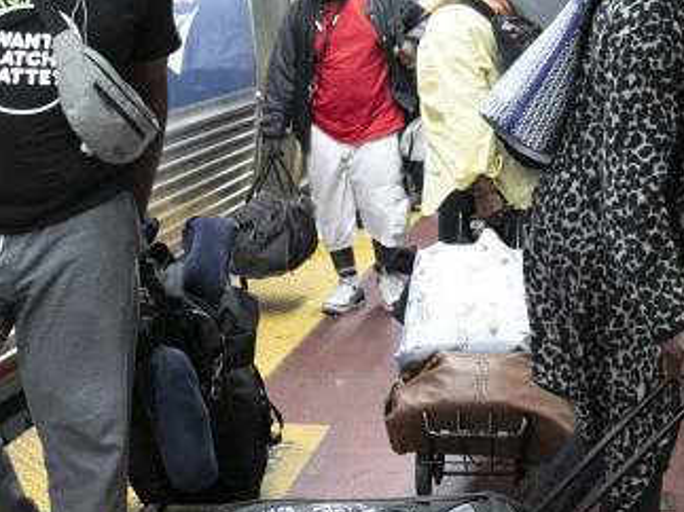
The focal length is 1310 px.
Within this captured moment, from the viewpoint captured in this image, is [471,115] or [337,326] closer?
[471,115]

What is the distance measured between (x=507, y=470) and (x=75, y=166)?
1999 mm

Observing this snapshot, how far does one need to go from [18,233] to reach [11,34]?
0.44 metres

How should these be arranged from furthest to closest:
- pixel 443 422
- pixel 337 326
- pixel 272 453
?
pixel 337 326 > pixel 272 453 > pixel 443 422

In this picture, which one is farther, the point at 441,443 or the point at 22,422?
the point at 22,422

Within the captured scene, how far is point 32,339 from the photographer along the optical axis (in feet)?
9.88

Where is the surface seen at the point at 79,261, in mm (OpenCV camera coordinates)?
(-594, 11, 2970)

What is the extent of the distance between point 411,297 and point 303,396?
1385 millimetres

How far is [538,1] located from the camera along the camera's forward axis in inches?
196

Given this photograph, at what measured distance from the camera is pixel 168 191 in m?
6.56

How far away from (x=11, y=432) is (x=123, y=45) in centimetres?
268

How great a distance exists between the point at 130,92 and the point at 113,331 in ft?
1.85

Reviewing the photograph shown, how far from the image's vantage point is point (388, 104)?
6.24 meters

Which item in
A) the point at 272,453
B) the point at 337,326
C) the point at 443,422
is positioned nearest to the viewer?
the point at 443,422

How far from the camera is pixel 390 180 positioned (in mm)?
6228

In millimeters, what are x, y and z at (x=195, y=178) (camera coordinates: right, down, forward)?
(-774, -411, 6941)

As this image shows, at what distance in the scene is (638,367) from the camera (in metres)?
2.93

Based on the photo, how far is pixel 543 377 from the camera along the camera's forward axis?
3231 mm

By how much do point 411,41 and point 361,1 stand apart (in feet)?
1.09

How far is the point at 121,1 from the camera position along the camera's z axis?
2.96 metres

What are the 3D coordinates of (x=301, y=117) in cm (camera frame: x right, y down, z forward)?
(-19, -67, 631)

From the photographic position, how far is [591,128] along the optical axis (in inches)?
116

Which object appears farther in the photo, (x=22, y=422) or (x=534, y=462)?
(x=22, y=422)
